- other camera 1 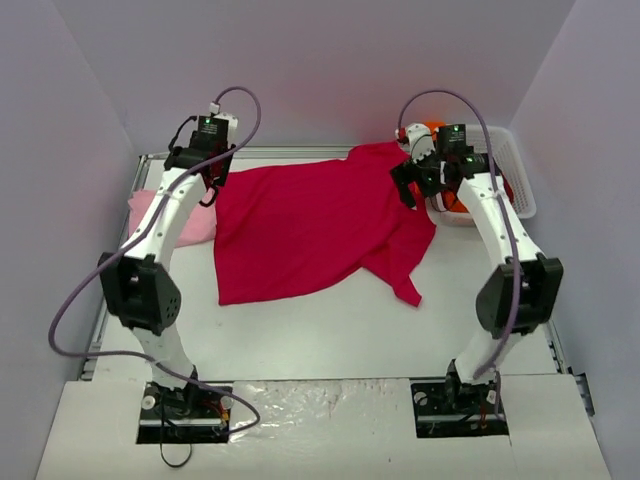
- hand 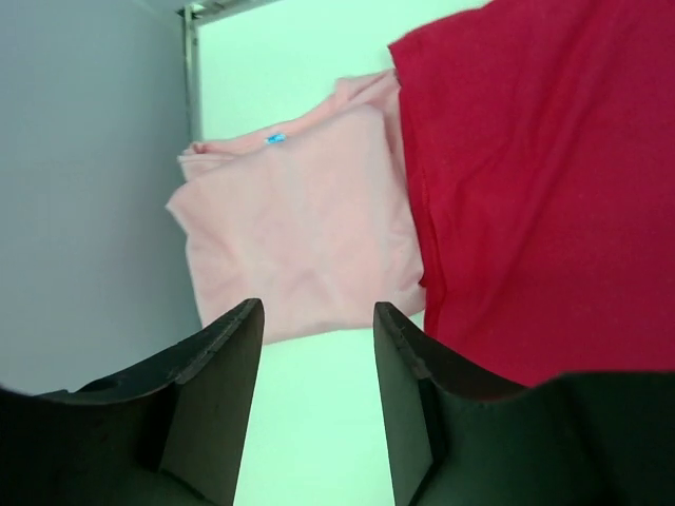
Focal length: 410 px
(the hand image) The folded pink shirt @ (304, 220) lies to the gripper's left.
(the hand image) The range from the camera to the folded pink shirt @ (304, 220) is 378 mm.
